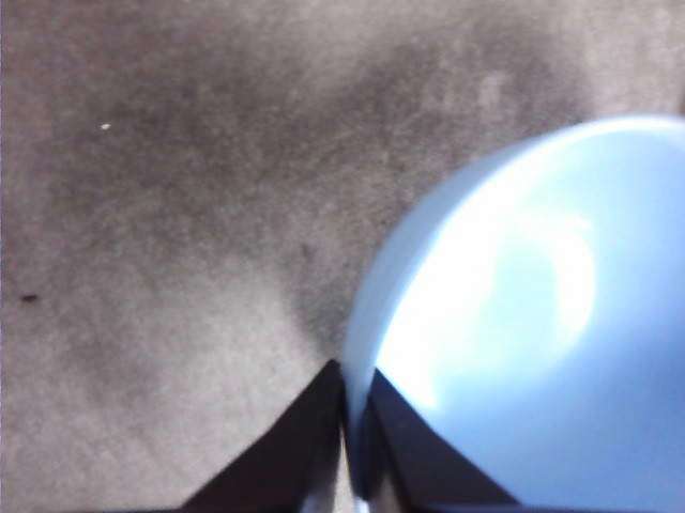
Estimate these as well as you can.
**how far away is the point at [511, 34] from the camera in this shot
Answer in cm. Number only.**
16.7

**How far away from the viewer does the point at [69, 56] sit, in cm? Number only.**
11.7

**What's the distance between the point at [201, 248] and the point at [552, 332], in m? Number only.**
0.119

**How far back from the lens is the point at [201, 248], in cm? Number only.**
13.9

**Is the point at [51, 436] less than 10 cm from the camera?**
no

